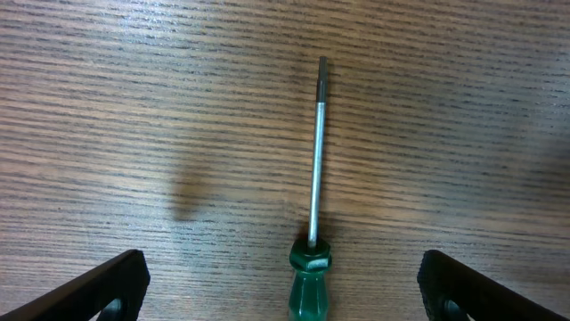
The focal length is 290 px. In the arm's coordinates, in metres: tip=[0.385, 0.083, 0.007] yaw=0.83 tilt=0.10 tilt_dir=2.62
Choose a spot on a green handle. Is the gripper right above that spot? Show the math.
Green handle: at (310, 287)
Going straight down, the gripper lands at: (284, 229)
Error right in the image ~ 0.010 m
Error up in the image ~ -0.015 m
Image right, in the arm's axes = (cos(yaw), sin(yaw)) = (cos(0.83), sin(0.83)) = (0.675, 0.738)
Image up, in the arm's axes = (-sin(yaw), cos(yaw)) = (-0.738, 0.675)
Move = error right * image right + error up * image up = 0.010 * (0.675, 0.738) + (-0.015) * (-0.738, 0.675) = (0.018, -0.003) m
Goal = tip + move = (0.385, 0.083) + (0.018, -0.003) = (0.403, 0.080) m
Length of the move = sqrt(0.018**2 + (-0.003)**2) = 0.018 m
Lined up (within 0.02 m)? 0.018 < 0.02, so yes
